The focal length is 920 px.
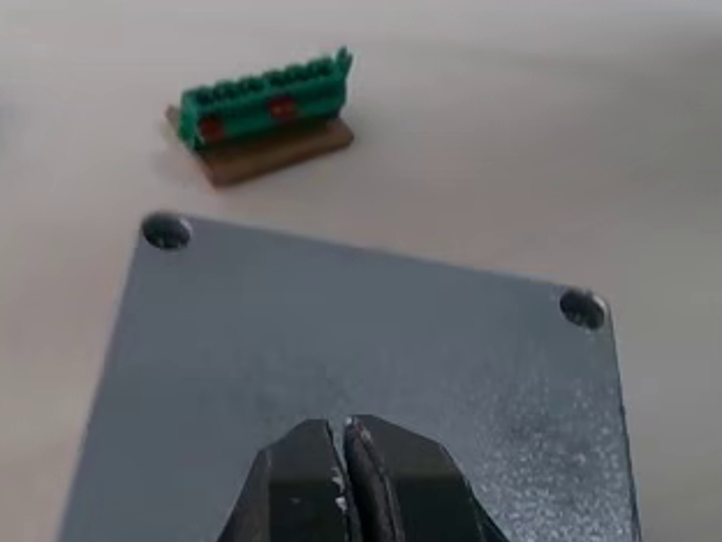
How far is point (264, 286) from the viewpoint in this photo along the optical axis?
0.135m

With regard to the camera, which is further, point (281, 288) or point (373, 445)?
point (281, 288)

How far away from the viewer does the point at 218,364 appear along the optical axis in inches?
4.91

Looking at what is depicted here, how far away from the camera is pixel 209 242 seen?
138 millimetres

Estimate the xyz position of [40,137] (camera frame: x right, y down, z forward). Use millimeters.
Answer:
(-76, -32, 215)

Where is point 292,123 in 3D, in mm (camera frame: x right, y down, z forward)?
(-17, -35, 228)

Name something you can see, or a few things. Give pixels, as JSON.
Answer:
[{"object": "lid", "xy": [369, 411]}]

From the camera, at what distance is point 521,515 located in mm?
118

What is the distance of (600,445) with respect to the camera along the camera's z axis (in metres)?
0.131

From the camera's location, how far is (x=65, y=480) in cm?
15.0

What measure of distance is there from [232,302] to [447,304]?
3.3 cm

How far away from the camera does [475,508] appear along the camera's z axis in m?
0.073

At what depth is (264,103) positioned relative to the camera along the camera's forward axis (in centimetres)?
21.6

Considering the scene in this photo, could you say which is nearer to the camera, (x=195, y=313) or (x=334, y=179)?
(x=195, y=313)
